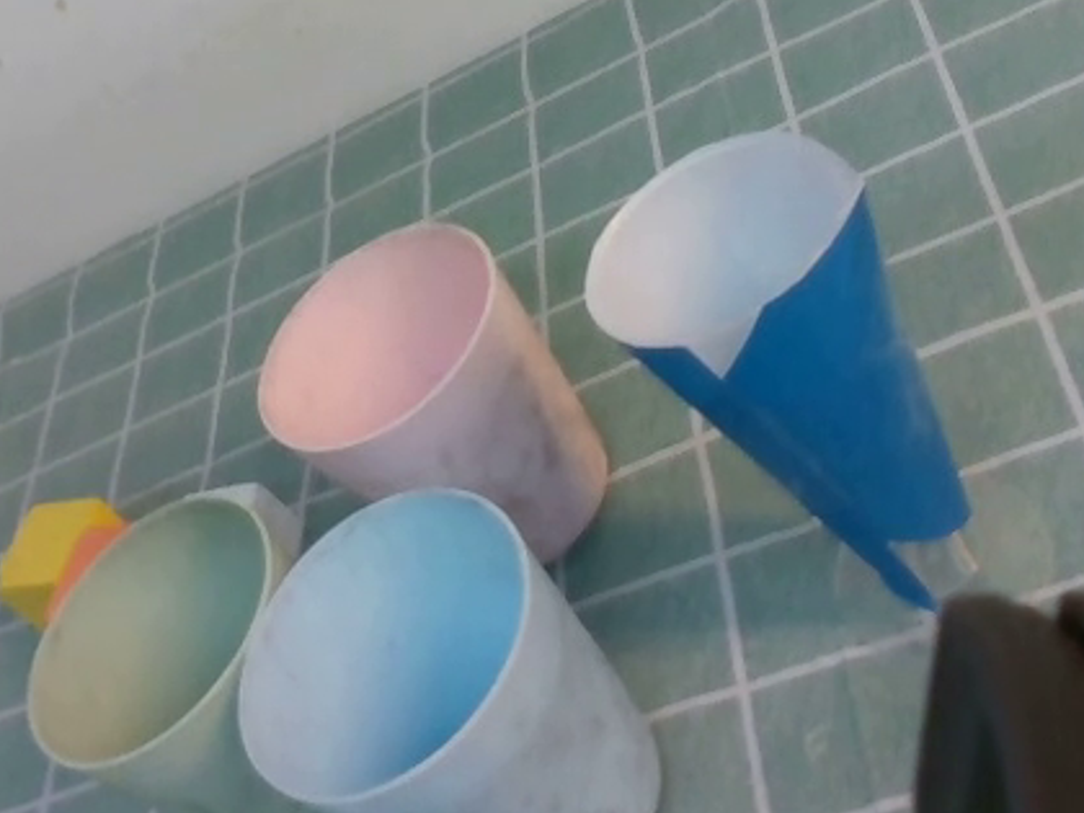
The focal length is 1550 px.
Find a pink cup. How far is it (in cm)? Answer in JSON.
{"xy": [411, 372], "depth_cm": 44.8}
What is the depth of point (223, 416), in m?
0.557
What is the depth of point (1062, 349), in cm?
39.3
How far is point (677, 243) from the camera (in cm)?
31.6
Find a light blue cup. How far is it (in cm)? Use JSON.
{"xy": [429, 695], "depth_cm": 38.7}
